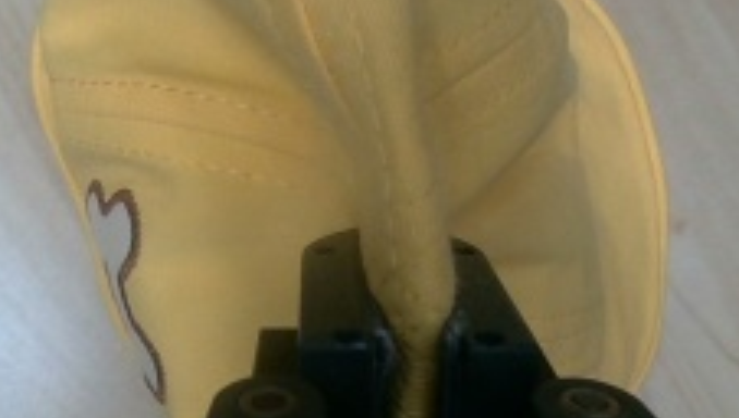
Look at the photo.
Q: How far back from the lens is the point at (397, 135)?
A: 8.7cm
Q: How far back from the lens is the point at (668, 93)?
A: 26.8cm
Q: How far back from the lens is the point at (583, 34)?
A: 25.3cm
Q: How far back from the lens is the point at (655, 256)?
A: 26.1cm
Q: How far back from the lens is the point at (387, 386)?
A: 8.5cm
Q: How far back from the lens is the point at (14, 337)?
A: 20.5cm
